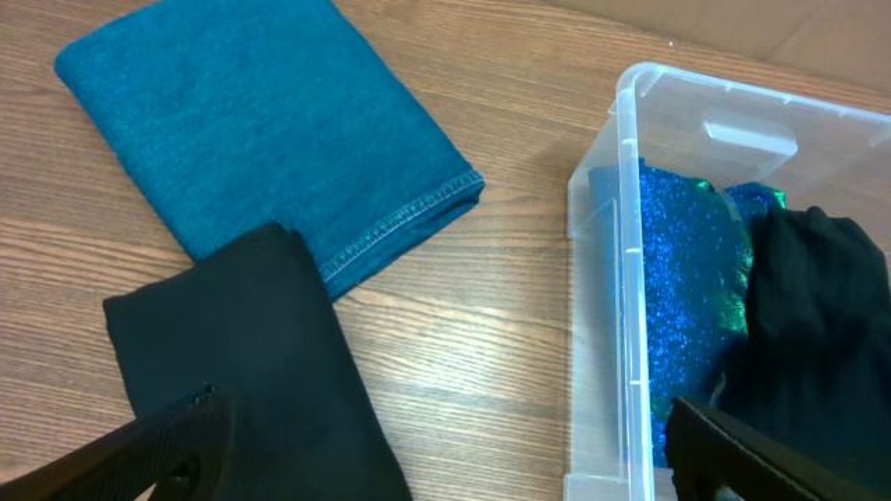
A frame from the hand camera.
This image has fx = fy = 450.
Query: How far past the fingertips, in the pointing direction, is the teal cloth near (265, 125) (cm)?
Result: ~29.3 centimeters
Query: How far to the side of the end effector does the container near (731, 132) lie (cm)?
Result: 24.1 centimeters right
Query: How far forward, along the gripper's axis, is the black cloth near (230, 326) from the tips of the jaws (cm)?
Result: ~16.1 centimeters
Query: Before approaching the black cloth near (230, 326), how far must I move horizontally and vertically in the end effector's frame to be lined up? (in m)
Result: 0.136 meters left, then 0.094 meters down
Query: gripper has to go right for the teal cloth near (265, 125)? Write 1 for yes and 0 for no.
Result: 0
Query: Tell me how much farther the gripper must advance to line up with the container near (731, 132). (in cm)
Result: ~31.6 centimeters
